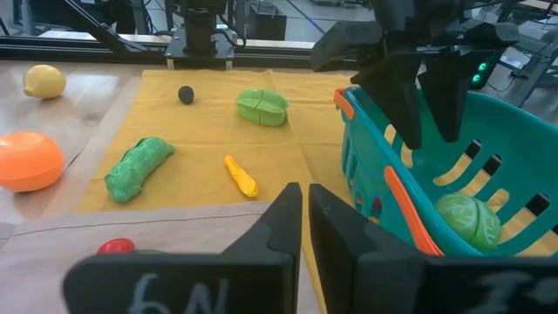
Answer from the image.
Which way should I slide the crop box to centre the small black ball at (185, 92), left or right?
Left.

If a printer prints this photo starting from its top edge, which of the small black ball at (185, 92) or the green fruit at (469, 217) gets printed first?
The small black ball.

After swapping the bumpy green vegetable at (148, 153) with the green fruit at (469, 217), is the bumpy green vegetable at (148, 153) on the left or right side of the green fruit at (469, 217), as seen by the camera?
Right.

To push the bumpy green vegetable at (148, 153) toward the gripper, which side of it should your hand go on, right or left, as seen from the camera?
Left.

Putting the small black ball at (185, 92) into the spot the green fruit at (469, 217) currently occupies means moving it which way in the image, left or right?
Right.

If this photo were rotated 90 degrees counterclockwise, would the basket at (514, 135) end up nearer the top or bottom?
Top.

